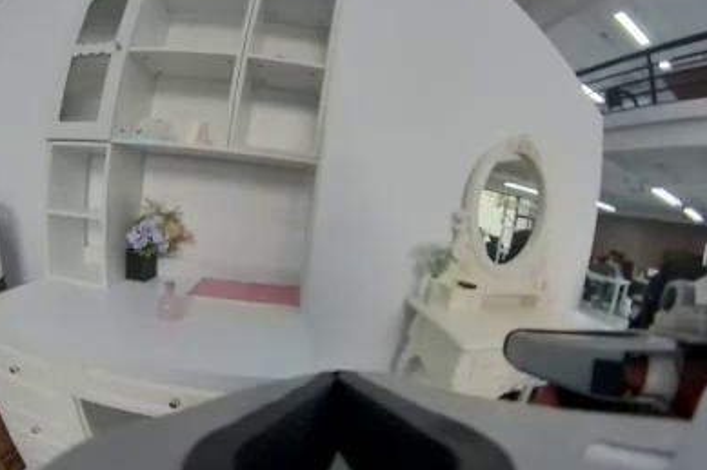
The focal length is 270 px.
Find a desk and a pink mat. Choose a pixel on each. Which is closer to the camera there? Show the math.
Desk: pixel (95, 323), depth ≈ 58.7 cm
Pink mat: pixel (246, 294), depth ≈ 93.6 cm
Comparison: 58.7 < 93.6
Answer: desk
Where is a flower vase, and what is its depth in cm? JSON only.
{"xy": [148, 253], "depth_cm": 86.8}
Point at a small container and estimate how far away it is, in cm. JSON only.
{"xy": [169, 302], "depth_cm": 69.7}
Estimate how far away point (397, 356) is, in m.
1.250
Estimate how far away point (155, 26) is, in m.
0.771
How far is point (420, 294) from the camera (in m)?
1.213
